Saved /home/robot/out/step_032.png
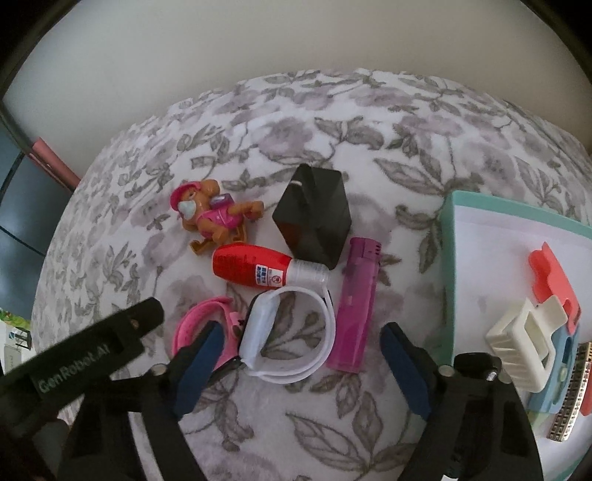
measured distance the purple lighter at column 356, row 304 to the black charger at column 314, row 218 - 54 mm
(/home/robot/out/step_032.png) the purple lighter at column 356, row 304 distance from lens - 125 mm
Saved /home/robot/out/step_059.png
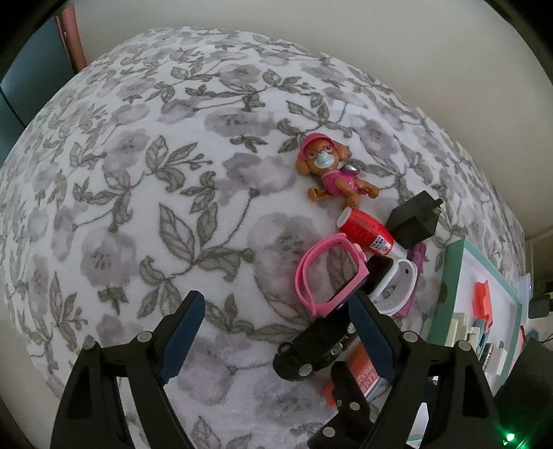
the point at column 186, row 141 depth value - 190 mm
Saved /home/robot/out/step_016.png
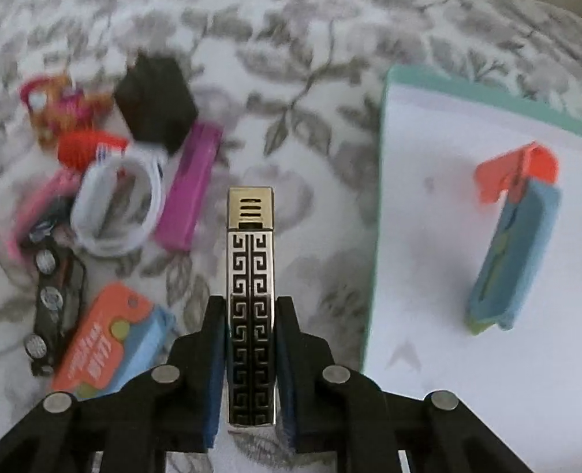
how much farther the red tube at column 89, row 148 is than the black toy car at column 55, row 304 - 40 mm
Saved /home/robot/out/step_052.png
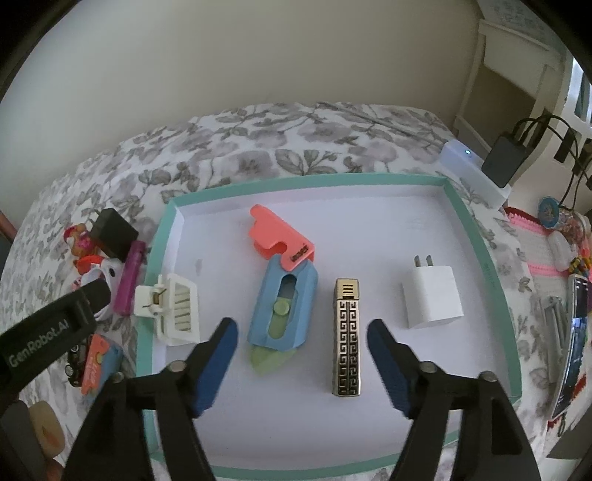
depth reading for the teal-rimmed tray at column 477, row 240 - 165 mm
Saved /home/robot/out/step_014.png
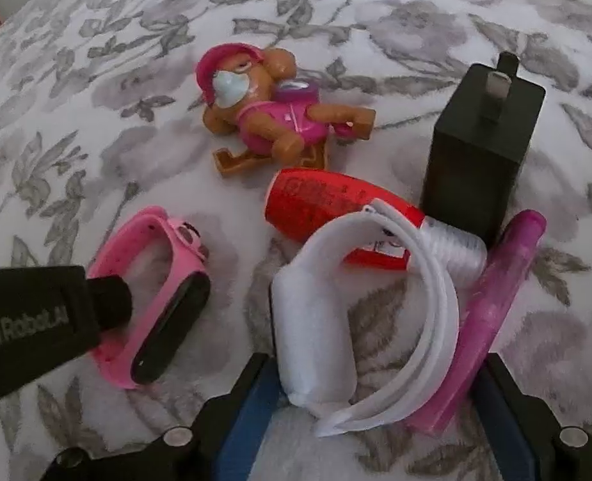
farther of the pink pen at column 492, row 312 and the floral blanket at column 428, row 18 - the floral blanket
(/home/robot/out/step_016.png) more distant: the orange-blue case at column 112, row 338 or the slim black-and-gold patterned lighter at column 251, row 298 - the orange-blue case
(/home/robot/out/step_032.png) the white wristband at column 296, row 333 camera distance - 134 mm
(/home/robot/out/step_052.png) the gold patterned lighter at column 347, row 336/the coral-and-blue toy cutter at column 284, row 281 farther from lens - the coral-and-blue toy cutter
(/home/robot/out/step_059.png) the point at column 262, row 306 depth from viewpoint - 156 mm
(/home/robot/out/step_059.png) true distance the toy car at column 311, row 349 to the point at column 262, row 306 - 50 mm
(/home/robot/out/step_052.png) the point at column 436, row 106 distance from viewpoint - 354 mm
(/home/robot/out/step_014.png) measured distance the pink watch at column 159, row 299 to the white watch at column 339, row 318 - 59 mm
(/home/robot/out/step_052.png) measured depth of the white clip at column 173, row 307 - 141 mm
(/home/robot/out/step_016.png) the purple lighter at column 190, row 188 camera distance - 189 mm
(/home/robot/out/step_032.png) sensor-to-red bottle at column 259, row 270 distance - 133 mm
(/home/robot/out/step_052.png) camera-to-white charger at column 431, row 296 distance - 139 mm
